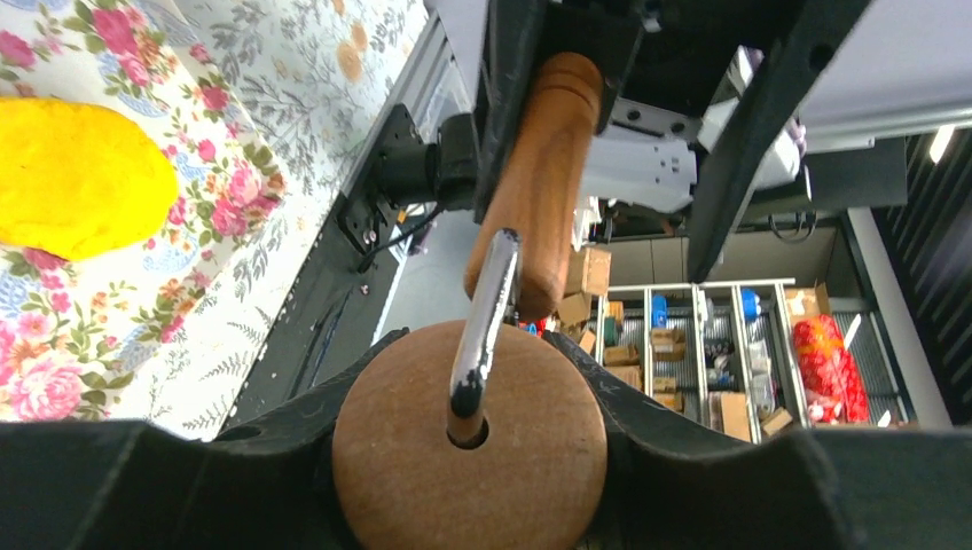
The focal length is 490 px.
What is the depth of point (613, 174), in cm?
48.9
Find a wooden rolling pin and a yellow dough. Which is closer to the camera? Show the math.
Wooden rolling pin: at (534, 199), depth: about 14.0 cm
Yellow dough: at (89, 188), depth: about 25.1 cm
Compare the depths: 14.0 < 25.1
Closer to the camera: wooden rolling pin
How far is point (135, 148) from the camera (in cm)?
26.5
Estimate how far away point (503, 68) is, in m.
0.163
